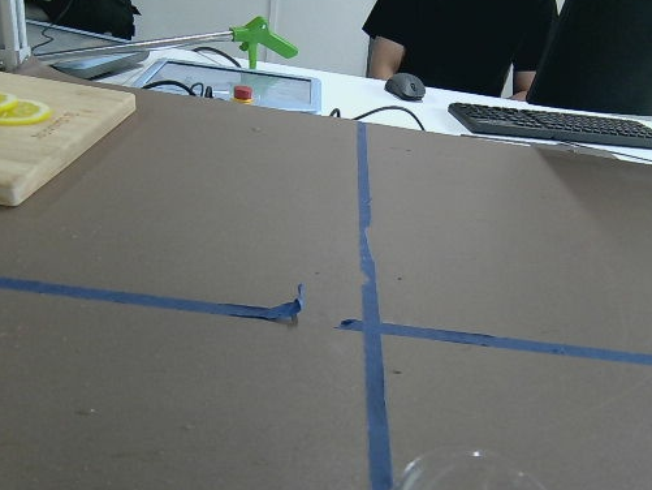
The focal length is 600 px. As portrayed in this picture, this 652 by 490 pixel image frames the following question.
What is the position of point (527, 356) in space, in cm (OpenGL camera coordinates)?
(11.6, -6.4, -34.1)

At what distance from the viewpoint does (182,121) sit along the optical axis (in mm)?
612

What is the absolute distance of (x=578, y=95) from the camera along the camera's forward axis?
0.755 meters

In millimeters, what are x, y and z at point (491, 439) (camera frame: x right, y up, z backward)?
(78, -92, -280)

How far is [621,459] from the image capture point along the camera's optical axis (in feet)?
0.915

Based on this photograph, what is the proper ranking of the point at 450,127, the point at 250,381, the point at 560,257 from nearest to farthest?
the point at 250,381
the point at 560,257
the point at 450,127

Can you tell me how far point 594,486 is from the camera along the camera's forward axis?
0.262 m

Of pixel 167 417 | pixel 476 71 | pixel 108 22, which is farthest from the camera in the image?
pixel 476 71

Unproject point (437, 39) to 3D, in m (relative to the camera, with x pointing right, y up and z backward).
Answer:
(0.301, 0.551, -1.611)

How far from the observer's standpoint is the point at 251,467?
0.249 metres

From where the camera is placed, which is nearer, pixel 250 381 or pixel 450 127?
pixel 250 381

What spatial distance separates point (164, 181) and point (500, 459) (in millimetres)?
331

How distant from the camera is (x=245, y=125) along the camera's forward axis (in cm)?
62.7

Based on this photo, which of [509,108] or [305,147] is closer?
[305,147]

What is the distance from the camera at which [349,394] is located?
29.5 centimetres

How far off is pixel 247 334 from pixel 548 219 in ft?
1.033

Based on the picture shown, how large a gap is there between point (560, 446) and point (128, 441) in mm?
196

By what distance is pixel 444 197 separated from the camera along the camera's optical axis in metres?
0.533

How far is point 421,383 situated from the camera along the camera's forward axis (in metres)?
0.309

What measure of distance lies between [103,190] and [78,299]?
14.2cm

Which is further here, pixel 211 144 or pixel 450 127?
pixel 450 127

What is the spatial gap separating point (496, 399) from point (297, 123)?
0.431 m

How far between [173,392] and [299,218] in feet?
0.667
